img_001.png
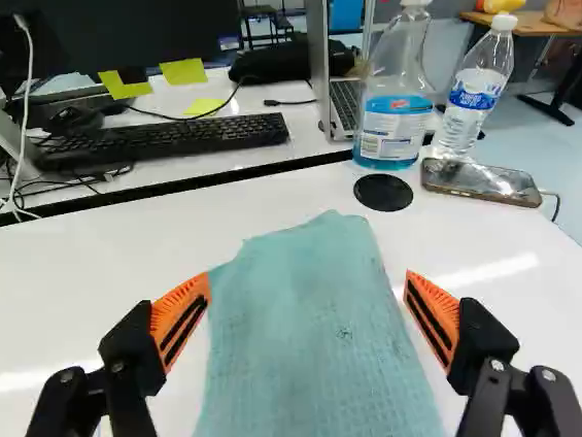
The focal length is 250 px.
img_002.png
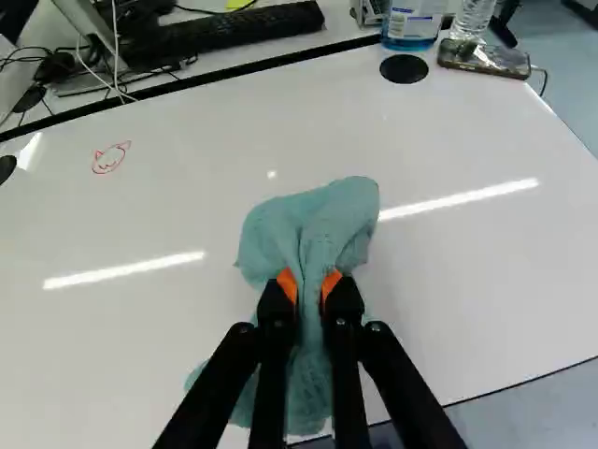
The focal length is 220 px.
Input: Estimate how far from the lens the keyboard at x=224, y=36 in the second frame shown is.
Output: Looks like 0.47 meters.
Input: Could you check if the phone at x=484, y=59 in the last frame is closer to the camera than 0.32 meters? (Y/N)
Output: N
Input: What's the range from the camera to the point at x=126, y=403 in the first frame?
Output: The camera is 0.09 meters from the point at x=126, y=403 in the first frame.
